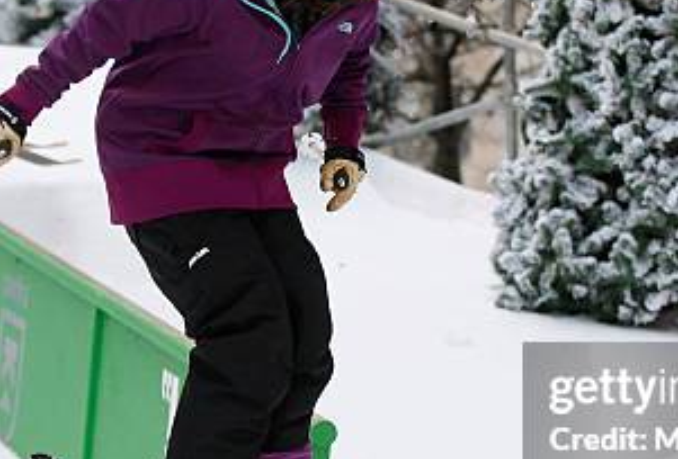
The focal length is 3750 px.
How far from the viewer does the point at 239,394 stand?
9.05 metres

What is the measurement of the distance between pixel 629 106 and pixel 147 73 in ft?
26.5

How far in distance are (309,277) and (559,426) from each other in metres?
4.94

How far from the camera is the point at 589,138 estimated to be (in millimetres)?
16963

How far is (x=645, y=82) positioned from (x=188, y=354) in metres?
6.83

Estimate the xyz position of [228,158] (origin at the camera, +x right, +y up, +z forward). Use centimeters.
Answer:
(-27, 17, 924)

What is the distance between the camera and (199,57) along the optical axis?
8.89 metres

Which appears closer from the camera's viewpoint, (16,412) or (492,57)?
(16,412)

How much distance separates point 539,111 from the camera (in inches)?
690

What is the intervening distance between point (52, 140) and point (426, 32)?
80.4 ft

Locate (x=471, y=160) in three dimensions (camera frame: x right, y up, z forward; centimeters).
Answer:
(271, 140, 7632)

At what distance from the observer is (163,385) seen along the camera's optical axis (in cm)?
1074

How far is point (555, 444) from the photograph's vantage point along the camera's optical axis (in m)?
13.9

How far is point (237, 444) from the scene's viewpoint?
910 cm

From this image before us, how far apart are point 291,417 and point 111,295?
2298mm

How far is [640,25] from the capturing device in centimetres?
1695

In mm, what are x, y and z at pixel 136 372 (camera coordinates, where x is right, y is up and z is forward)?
(-608, -429, 11251)

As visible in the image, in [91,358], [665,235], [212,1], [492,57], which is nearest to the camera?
[212,1]

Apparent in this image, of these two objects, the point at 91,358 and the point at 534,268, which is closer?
the point at 91,358

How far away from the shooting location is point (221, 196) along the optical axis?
9.16m

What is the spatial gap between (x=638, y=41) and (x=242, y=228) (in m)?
7.88

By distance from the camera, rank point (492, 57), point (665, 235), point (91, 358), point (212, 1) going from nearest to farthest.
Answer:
point (212, 1), point (91, 358), point (665, 235), point (492, 57)

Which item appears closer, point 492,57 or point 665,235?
point 665,235
